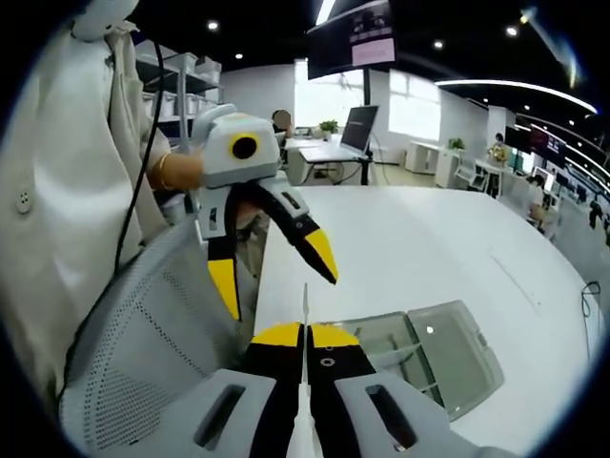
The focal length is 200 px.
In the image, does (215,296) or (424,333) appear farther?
(215,296)

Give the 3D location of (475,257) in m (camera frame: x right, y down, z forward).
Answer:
(0.418, 0.058, 0.365)

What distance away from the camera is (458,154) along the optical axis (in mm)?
2541

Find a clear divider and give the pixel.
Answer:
(408, 354)

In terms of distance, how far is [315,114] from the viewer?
3985 mm

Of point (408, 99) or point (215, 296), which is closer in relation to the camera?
point (215, 296)

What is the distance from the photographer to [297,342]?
8.5cm

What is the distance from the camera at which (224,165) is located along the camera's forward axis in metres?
0.167

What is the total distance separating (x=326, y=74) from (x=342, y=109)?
148.23 inches

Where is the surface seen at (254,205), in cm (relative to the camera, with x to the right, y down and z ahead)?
(-5.8, -3.1, 22.1)

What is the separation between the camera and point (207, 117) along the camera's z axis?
0.151 m

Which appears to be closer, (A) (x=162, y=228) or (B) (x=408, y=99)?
(A) (x=162, y=228)

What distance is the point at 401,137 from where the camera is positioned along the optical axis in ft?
13.466

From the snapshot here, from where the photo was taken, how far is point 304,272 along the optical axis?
1.194 ft

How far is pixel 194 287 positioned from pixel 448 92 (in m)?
6.259

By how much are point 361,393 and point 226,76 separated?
5477mm

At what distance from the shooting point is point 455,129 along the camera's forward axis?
147.01 inches

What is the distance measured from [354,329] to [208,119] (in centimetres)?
28.3
